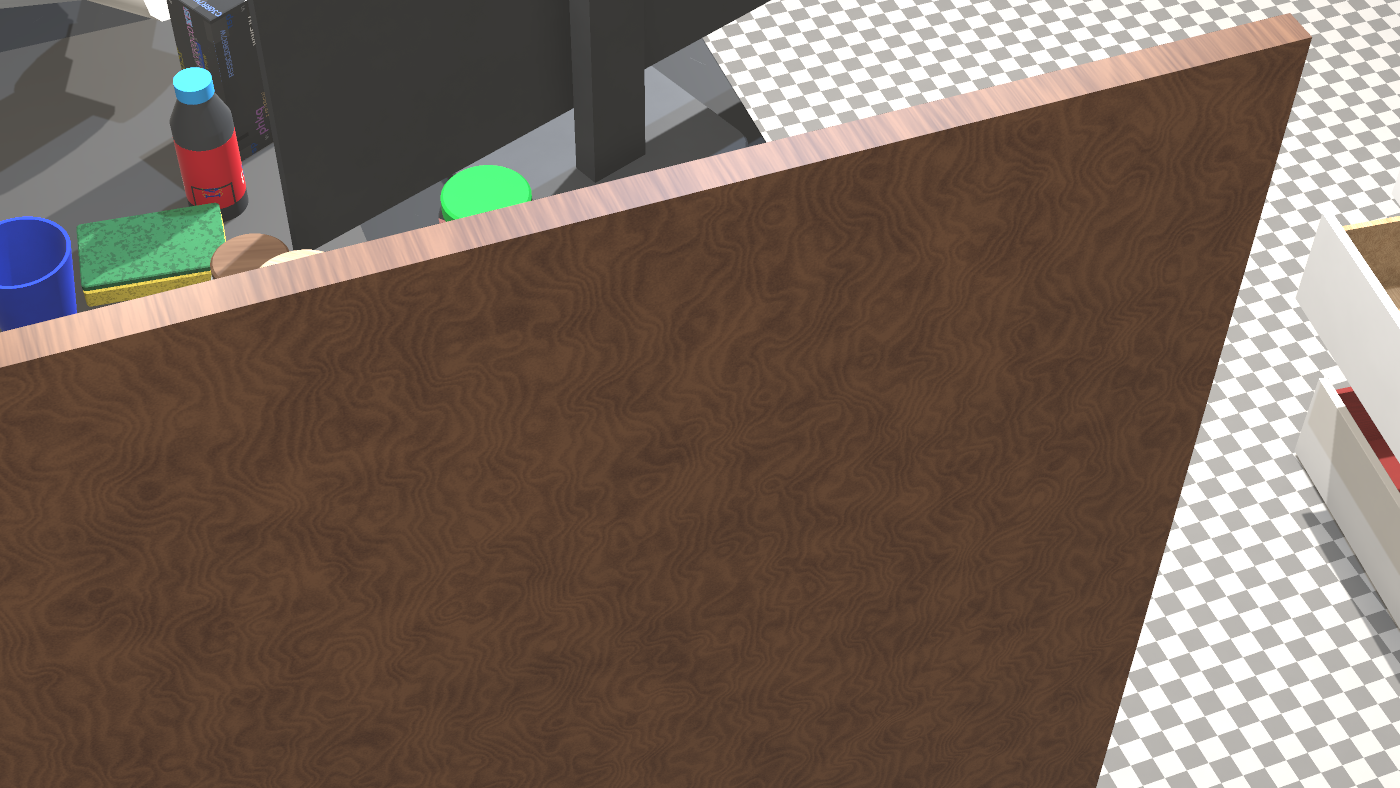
The sponge seen at (148, 253) sits 1.66 meters from the camera.
The distance between the camera and the spot at (517, 151) comes out to 1.77 meters.
Comparing the spot at (660, 523) with the bottle seen at (207, 145), the nearer to the camera is the spot at (660, 523).
The photo places the cup seen at (34, 261) at a depth of 1.62 meters.
